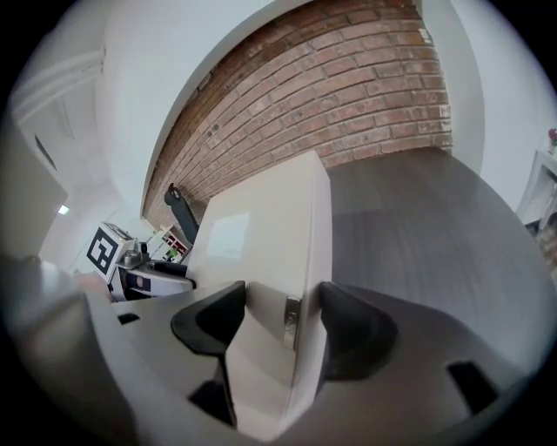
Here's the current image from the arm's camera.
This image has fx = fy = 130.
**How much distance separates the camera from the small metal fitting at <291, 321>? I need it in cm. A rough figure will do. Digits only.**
7

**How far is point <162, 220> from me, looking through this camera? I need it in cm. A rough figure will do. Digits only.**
205

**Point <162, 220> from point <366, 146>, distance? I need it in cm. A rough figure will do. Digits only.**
319

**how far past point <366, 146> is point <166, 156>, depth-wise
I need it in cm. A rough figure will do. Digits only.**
39

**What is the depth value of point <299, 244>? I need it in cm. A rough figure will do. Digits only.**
9

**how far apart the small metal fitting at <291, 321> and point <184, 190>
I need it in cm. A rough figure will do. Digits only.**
144

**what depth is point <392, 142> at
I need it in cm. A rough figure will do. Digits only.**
40

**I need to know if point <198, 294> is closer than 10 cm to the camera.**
yes

